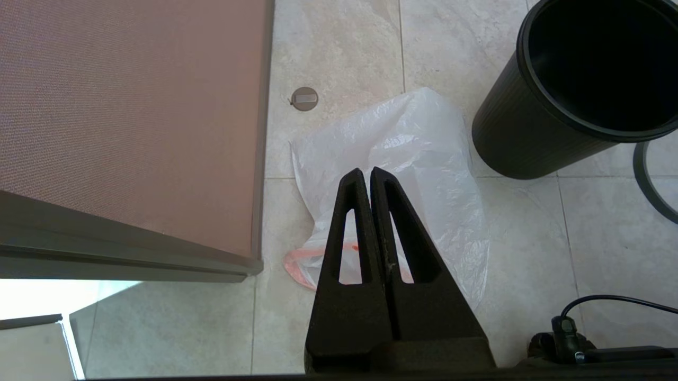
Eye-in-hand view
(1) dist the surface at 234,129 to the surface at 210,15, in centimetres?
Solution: 16.2 cm.
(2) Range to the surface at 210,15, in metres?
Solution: 0.447 m.
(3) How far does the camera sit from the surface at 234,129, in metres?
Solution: 0.545 m.
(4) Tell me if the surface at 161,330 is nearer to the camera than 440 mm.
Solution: No.
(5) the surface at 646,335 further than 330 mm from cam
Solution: Yes.
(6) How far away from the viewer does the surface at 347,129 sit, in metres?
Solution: 0.675 m.
